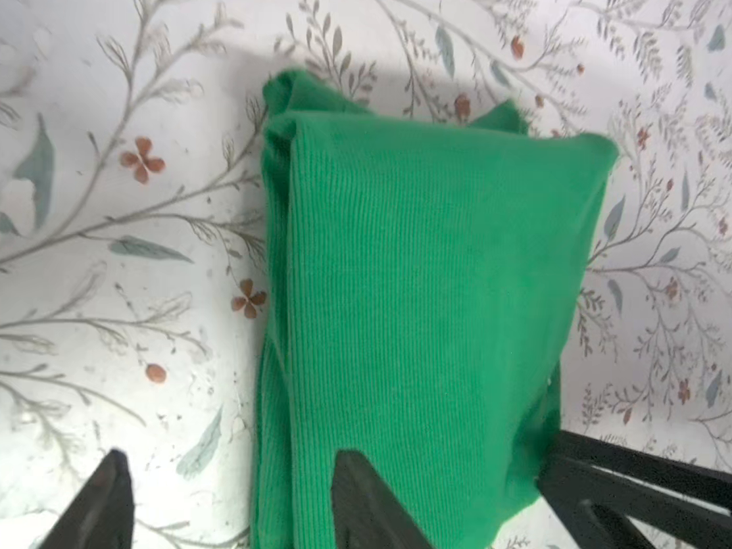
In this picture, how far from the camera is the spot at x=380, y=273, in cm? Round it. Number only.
15
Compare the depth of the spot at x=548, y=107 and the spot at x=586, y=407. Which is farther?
spot at x=586, y=407
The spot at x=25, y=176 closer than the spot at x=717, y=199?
Yes
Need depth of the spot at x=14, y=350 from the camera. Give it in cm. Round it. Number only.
11
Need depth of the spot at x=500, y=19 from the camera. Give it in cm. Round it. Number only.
24
